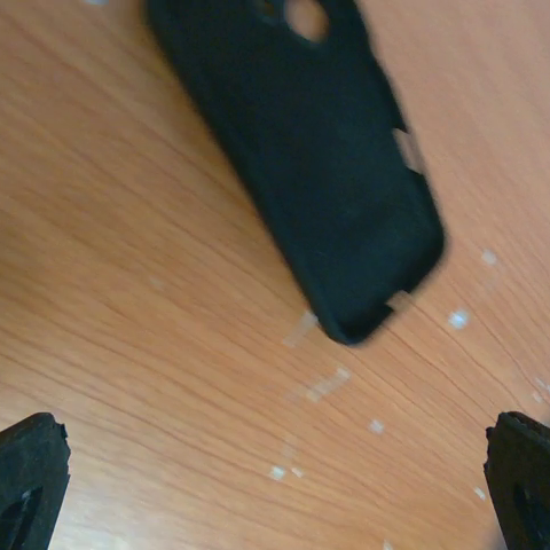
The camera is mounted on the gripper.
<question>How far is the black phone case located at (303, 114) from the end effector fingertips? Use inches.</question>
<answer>4.6 inches</answer>
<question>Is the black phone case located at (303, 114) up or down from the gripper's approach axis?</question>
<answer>up</answer>
